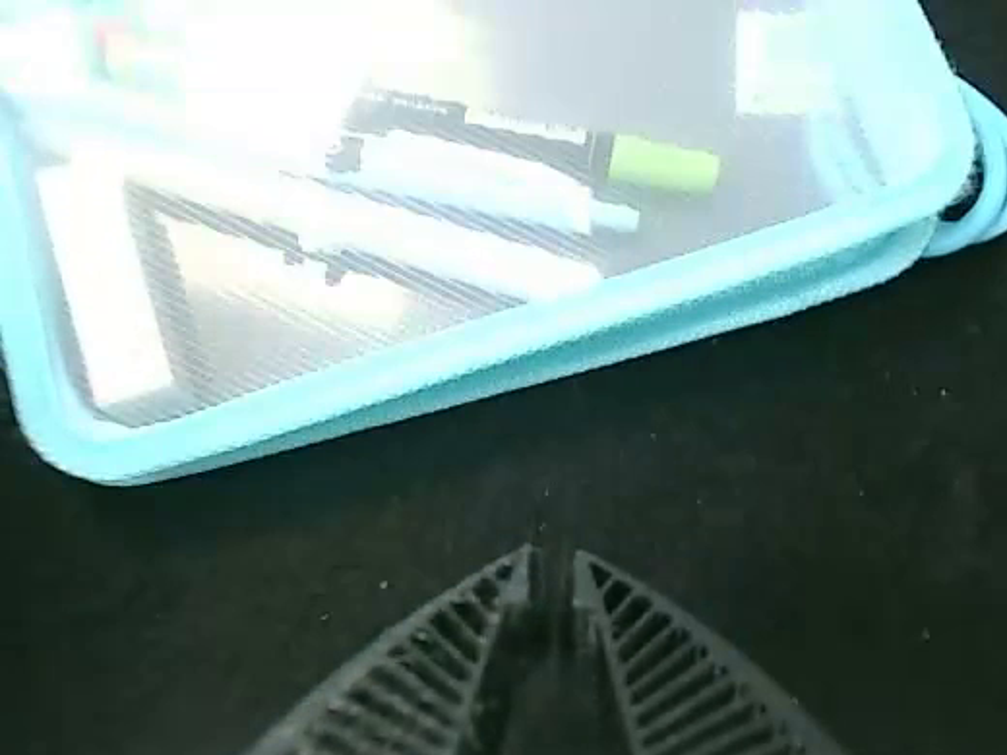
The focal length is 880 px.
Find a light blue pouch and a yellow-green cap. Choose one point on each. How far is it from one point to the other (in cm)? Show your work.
Light blue pouch: pixel (281, 250), depth ~ 21.3 cm
Yellow-green cap: pixel (643, 163), depth ~ 21.5 cm
Gap in the image plane ~ 9.0 cm
Depth gap = 21.5 - 21.3 = 0.2 cm
Total distance = sqrt(gap in the image plane**2 + depth gap**2) = sqrt(9.0**2 + 0.2**2) = 9.0 cm
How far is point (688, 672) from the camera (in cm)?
10.9
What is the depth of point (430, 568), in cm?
19.2
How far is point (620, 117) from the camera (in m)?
0.219
